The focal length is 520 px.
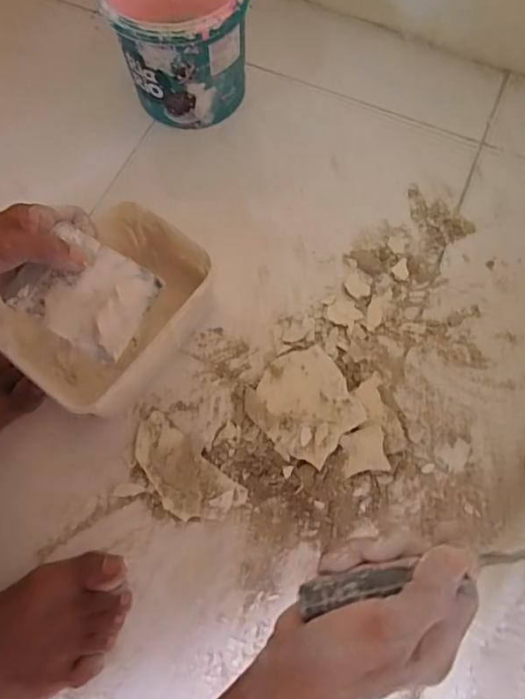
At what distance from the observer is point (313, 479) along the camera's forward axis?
1.698ft

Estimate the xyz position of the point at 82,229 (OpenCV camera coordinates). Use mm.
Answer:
(-151, -102, 427)

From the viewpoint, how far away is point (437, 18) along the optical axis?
0.663m

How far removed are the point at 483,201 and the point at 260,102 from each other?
0.334 m

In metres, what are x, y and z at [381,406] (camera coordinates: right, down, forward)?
(0.120, 0.054, 0.537)

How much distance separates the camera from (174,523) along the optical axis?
1.718 feet

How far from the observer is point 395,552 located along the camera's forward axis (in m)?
0.336

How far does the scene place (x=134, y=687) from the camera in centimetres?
49.1

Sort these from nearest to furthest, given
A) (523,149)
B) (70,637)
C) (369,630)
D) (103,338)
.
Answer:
1. (369,630)
2. (103,338)
3. (70,637)
4. (523,149)

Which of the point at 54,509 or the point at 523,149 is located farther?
the point at 523,149

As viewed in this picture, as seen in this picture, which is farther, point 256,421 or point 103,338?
point 256,421

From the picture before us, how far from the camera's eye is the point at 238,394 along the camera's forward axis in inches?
21.80

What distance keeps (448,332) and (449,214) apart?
14.9 cm

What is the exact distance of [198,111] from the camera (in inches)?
24.64

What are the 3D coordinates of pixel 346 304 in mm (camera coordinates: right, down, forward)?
(93, -52, 572)

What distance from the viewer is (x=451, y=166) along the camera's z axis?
2.052 ft

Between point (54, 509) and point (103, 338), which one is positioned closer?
point (103, 338)

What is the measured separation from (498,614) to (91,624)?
0.336 m

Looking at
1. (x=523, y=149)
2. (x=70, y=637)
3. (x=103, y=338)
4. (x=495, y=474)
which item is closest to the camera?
(x=103, y=338)

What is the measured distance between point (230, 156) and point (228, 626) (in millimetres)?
556

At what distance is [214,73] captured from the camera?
0.572 metres

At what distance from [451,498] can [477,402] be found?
101 millimetres

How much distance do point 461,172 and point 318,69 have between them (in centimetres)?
25.8
